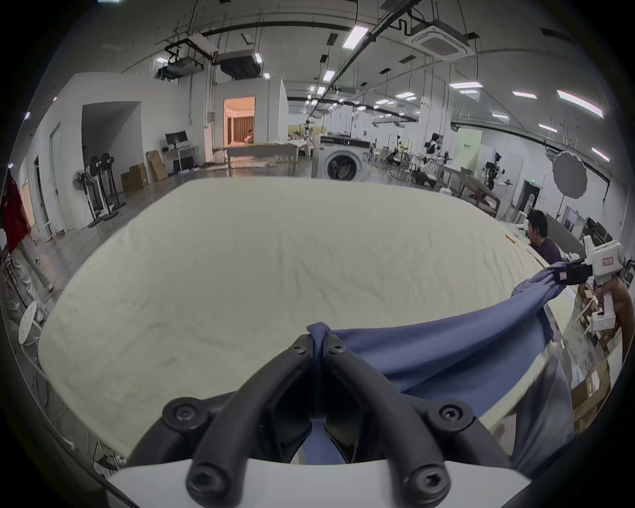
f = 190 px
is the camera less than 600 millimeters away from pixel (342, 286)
Yes.

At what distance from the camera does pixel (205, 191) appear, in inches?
29 inches.

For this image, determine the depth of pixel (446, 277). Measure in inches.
14 inches.

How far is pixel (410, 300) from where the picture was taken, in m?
0.31 meters.

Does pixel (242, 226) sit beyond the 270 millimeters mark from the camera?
Yes.

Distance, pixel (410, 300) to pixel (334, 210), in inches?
16 inches.

